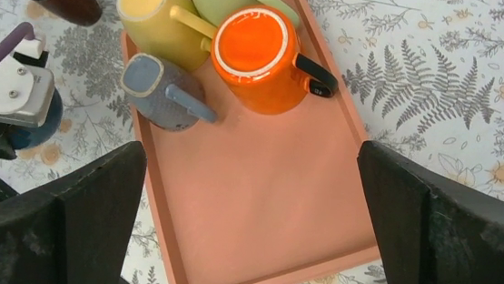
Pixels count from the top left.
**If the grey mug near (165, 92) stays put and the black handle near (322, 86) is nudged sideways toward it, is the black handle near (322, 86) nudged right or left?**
left

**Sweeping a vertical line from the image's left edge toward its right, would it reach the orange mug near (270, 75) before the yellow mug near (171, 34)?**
no

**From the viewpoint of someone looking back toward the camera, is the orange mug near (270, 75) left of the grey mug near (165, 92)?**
yes

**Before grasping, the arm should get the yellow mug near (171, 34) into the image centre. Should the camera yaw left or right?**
left

